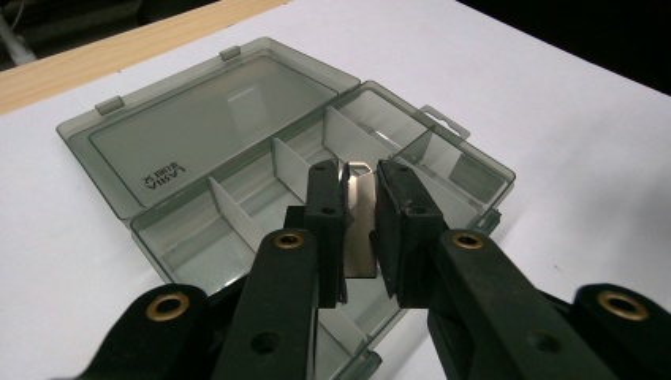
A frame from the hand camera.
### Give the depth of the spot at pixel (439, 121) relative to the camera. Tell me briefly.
It's about 259 mm away.

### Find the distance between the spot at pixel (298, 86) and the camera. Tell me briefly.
It's about 309 mm away.

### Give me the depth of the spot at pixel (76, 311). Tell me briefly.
Depth: 189 mm.

